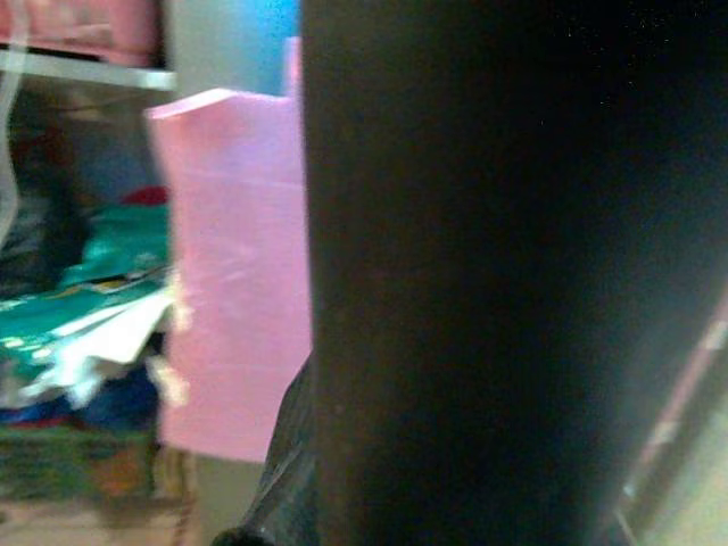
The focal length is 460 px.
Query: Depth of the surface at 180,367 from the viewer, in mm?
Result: 436mm
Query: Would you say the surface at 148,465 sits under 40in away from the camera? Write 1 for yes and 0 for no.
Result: 1
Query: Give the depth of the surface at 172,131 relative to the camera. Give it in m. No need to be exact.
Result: 0.34m
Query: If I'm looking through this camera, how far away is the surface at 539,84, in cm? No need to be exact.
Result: 4cm
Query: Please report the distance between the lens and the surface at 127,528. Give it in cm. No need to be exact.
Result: 85cm
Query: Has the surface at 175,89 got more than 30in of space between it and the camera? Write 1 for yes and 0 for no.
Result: 0
